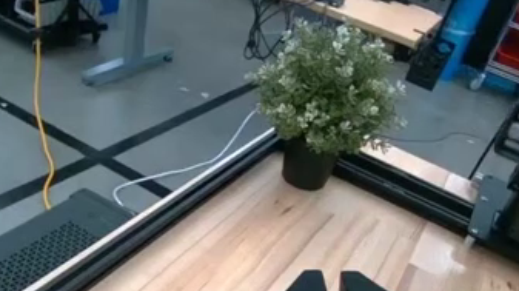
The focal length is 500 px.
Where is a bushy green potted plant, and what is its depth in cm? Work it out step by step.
Location: (327, 93)
Endpoints: (304, 22), (350, 151)
Apparent size = √((350 − 304)² + (151 − 22)²) = 137 px
Physical size ≈ 17.1 cm
Depth = focal length × physical size ÷ apparent size = 500 × 17.1 ÷ 137 = 62.4 cm
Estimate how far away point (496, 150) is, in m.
0.477
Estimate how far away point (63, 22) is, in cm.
278.3
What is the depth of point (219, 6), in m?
4.257
